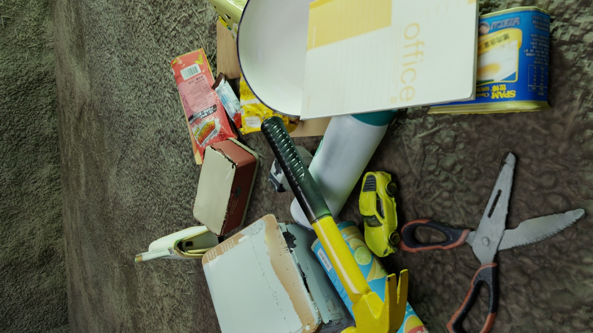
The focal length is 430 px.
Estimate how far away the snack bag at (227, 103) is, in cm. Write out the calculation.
Opposite edges: (215, 80), (241, 126)
Actual size: about 9.7 cm
Apparent size = sqrt((241 - 215)^2 + (126 - 80)^2) = 53 px
Distance = focal length * actual size / apparent size = 430 * 9.7 / 53 = 78.7 cm
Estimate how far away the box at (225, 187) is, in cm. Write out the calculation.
Opposite edges: (236, 139), (212, 232)
Actual size: about 17.6 cm
Apparent size = sqrt((236 - 212)^2 + (232 - 139)^2) = 96 px
Distance = focal length * actual size / apparent size = 430 * 17.6 / 96 = 78.8 cm
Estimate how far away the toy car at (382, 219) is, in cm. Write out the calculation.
Opposite edges: (376, 171), (382, 257)
Actual size: about 10.5 cm
Apparent size = sqrt((382 - 376)^2 + (257 - 171)^2) = 86 px
Distance = focal length * actual size / apparent size = 430 * 10.5 / 86 = 52.5 cm
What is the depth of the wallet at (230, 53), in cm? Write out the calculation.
Opposite edges: (227, 28), (227, 79)
Actual size: about 9.3 cm
Apparent size = 79 - 28 = 51 px
Distance = focal length * actual size / apparent size = 430 * 9.3 / 51 = 78.4 cm
